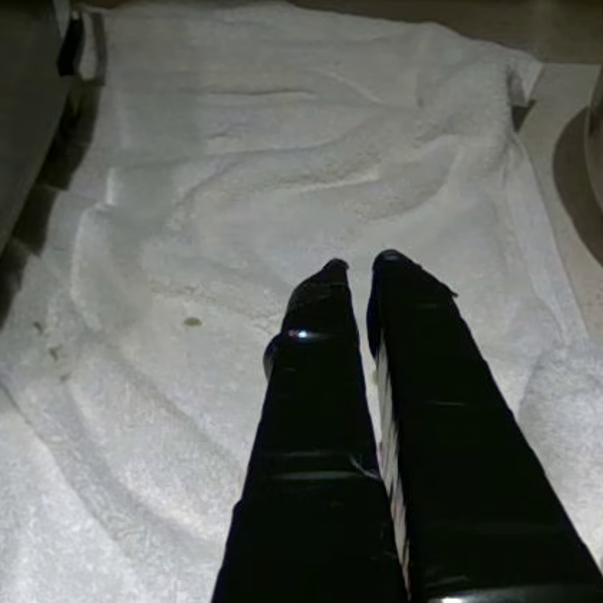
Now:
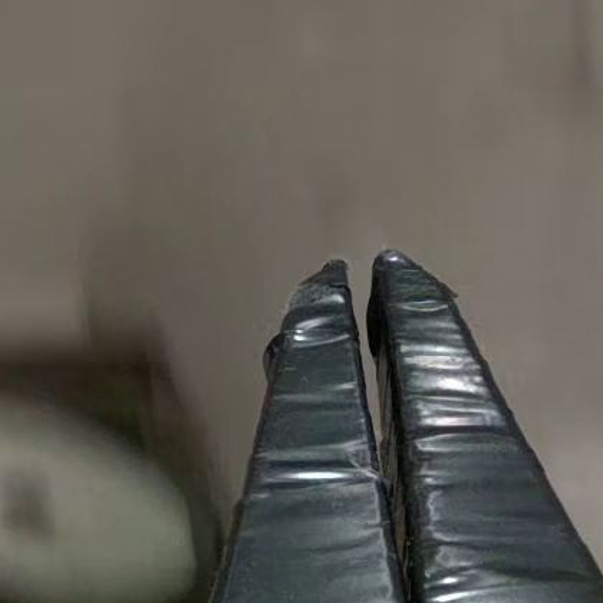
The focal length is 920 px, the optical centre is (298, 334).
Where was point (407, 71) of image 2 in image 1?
out of view
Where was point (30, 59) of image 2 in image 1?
out of view
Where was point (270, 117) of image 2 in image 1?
out of view
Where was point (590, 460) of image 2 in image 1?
out of view
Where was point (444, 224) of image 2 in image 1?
out of view
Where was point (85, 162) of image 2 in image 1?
out of view
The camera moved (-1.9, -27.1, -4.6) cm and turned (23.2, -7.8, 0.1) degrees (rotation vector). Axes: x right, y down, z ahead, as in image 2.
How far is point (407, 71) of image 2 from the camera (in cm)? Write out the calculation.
Same point in image 1: out of view, so can't triangulate
Depth ~ 58.9 cm
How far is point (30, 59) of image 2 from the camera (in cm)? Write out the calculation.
Same point in image 1: out of view, so can't triangulate
Depth ~ 65.2 cm
